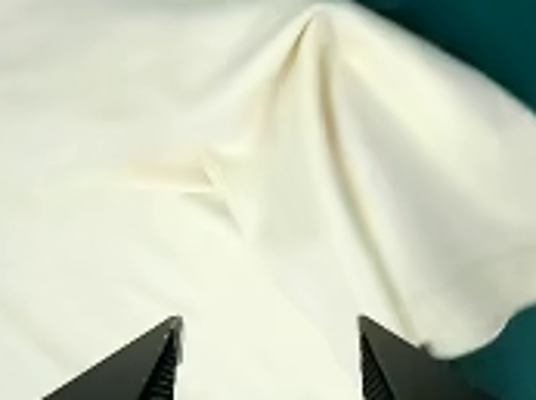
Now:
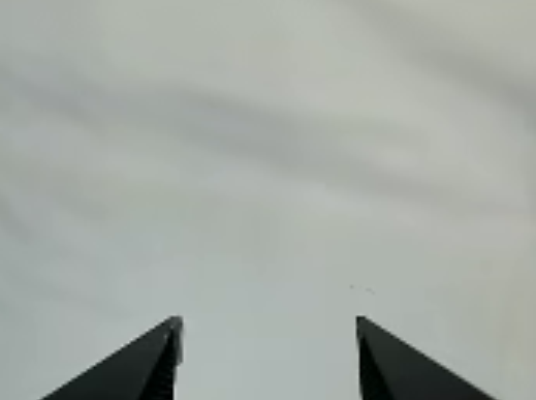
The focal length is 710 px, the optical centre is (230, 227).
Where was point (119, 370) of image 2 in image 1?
on the gripper
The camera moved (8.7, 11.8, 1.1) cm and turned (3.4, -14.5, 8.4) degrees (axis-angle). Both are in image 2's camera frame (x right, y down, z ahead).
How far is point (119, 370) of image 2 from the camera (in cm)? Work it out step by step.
In image 1: it moves with the camera, so can't triangulate
Depth by eye ≈ 13.4 cm
